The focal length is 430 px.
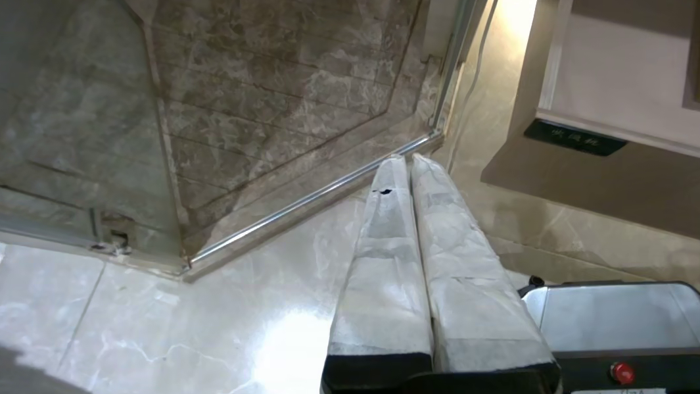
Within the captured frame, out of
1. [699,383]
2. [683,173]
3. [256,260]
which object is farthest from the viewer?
[256,260]

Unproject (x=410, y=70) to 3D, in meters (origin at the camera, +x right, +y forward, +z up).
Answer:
(0.128, 0.910, 0.270)

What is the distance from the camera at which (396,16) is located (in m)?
0.944

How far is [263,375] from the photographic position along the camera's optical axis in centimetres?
76.7

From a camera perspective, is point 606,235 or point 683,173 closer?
point 683,173

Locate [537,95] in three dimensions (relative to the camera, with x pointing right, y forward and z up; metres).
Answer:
(0.227, 0.509, 0.123)

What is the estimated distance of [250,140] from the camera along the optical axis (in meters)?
0.870

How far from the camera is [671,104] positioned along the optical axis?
2.045 feet

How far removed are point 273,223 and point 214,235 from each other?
0.354 feet

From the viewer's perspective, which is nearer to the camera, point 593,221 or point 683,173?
point 683,173

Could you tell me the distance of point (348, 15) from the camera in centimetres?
94.8

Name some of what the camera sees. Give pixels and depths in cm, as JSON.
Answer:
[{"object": "floor", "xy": [213, 341], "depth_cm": 78.5}]

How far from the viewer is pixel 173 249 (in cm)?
73.6

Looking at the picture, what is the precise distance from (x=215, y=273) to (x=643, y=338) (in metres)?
0.694

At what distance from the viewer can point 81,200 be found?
1.773 ft

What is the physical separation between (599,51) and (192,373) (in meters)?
0.860

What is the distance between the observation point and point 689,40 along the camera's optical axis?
0.644 meters

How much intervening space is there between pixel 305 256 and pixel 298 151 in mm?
206
